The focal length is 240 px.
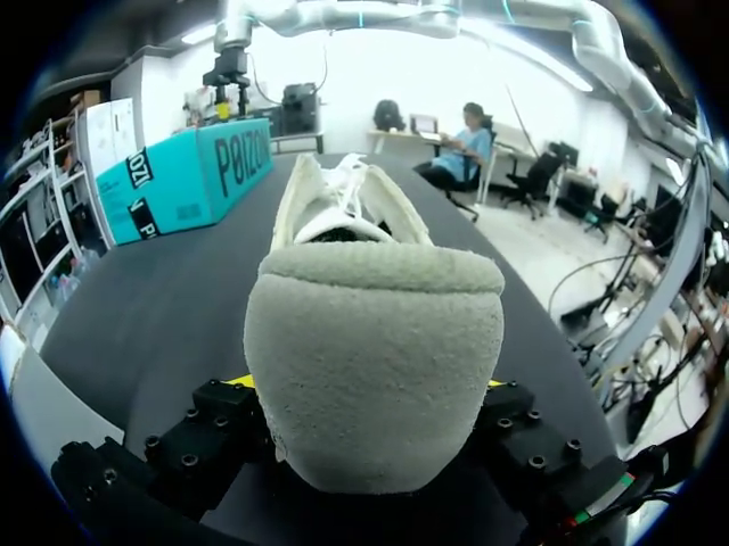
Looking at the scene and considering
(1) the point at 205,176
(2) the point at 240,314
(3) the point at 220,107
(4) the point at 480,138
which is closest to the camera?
(2) the point at 240,314

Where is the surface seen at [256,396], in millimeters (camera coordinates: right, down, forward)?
(-40, 43, 74)

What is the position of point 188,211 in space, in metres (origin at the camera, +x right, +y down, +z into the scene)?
(-0.277, -0.108, 0.288)

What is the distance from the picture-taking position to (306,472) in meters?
0.060

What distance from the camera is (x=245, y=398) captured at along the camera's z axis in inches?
2.65

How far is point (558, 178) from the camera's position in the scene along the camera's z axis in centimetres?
245.1

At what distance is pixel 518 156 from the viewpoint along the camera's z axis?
2.339 m

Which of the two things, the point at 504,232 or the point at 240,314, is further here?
the point at 504,232

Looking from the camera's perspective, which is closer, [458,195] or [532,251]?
[532,251]

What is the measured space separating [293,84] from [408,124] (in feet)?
4.873

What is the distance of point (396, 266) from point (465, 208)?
95.40 inches

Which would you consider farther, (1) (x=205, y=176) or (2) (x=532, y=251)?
(2) (x=532, y=251)

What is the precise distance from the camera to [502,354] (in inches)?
5.99

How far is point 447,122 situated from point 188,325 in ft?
11.064

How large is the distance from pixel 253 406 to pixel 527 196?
12.146ft

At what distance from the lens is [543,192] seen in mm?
2353

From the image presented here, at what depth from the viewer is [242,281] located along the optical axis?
21.2cm

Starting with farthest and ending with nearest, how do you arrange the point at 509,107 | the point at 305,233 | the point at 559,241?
the point at 509,107 > the point at 559,241 > the point at 305,233

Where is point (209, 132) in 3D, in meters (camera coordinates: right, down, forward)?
(-0.236, -0.221, 0.252)

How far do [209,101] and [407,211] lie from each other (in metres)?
3.626

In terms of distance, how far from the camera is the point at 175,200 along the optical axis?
0.272 meters

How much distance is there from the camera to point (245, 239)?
0.277 m

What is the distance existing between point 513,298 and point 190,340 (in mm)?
288
